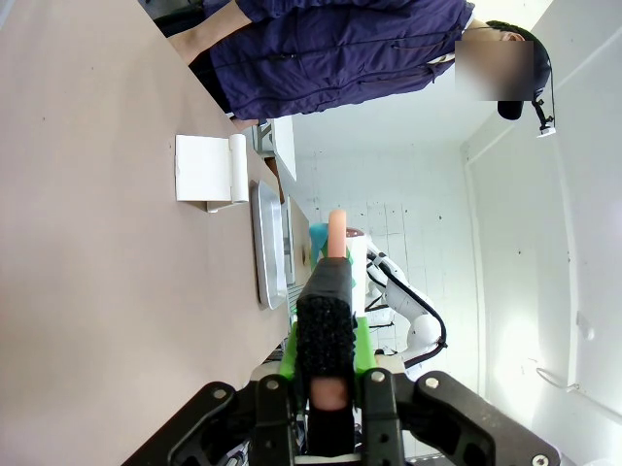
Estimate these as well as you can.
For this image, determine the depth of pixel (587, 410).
161.1 cm
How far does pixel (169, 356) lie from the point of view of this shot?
41.6 cm
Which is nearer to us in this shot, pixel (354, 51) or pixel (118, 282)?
pixel (118, 282)
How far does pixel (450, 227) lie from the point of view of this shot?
361.9 cm
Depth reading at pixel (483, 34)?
67.8 cm
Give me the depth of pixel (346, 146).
385.4 cm
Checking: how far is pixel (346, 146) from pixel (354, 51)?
325.5 cm
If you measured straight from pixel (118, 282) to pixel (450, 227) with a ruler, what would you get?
369.1 cm
